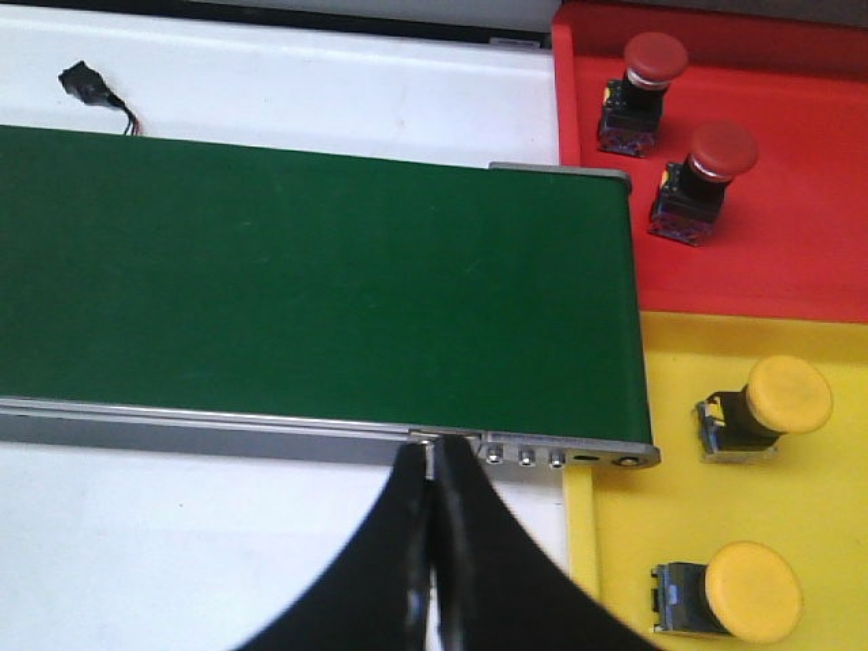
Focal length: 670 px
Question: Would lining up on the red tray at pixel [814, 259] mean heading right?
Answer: Yes.

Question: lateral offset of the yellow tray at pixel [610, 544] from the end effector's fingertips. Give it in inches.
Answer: Looks like 3.5 in to the right.

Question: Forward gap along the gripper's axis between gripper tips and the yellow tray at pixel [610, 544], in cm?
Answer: Estimated 18.2 cm.

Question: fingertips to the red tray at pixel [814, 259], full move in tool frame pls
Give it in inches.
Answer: Move the gripper 9.5 in to the right, 2.0 in down and 12.6 in forward.

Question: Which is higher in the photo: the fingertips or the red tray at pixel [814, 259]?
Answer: In the photo, the red tray at pixel [814, 259] appears higher than the fingertips.

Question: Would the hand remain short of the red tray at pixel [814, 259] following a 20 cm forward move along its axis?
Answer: Yes.

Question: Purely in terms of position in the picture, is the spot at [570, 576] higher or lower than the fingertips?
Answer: The spot at [570, 576] is lower in the picture.

